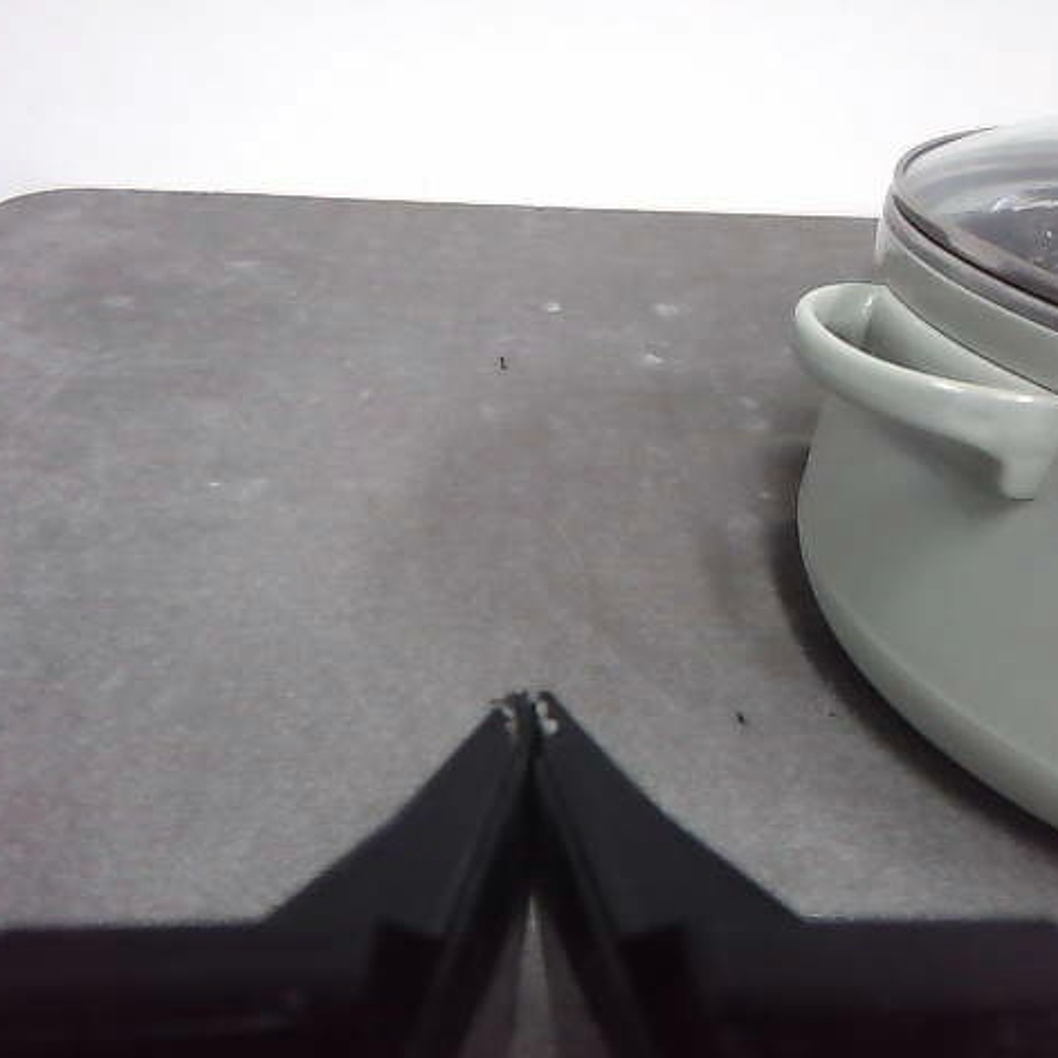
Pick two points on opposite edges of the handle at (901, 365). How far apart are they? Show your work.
Real size ≈ 6.8 cm
Endpoints: (798, 304), (1055, 456)
Apparent size = sqrt((1055 - 798)^2 + (456 - 304)^2) = 299 px
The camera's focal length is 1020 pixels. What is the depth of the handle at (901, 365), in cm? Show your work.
Depth = focal length * real size / apparent size = 1020 * 6.8 / 299 = 23.2 cm
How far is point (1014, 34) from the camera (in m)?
0.71
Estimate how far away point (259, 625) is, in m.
0.33
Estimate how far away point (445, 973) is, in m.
0.08
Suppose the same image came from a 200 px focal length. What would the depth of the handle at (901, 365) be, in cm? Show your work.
Depth = focal length * real size / apparent size = 200 * 6.8 / 299 = 4.5 cm
